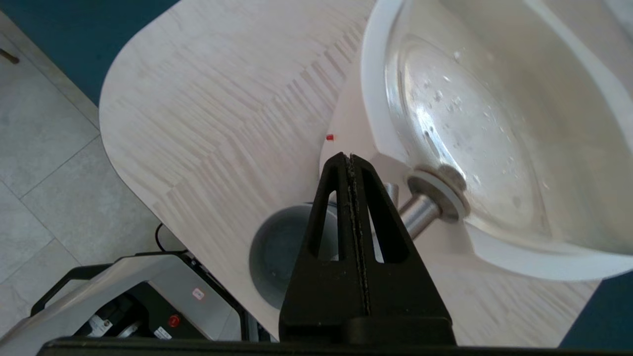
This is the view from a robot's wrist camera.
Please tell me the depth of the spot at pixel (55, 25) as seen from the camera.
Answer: Looks like 0.794 metres.
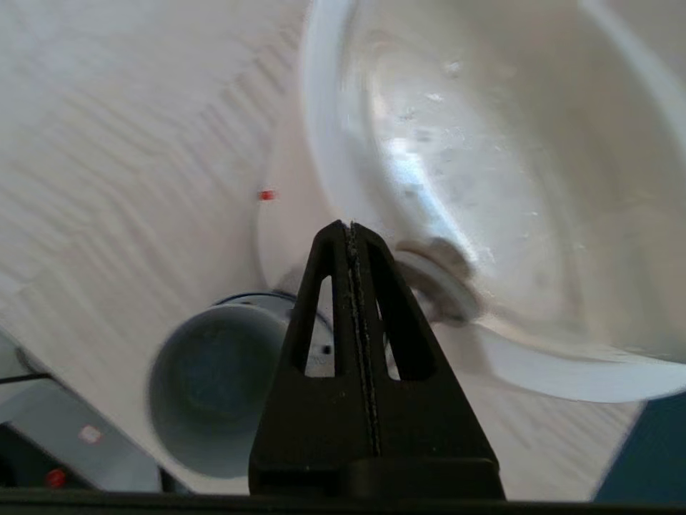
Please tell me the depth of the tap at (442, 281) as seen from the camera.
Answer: Looks like 0.133 metres.
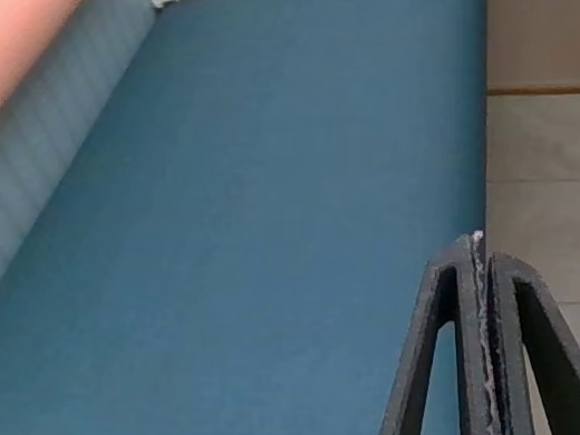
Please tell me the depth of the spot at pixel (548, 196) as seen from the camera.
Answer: Looks like 1.384 metres.
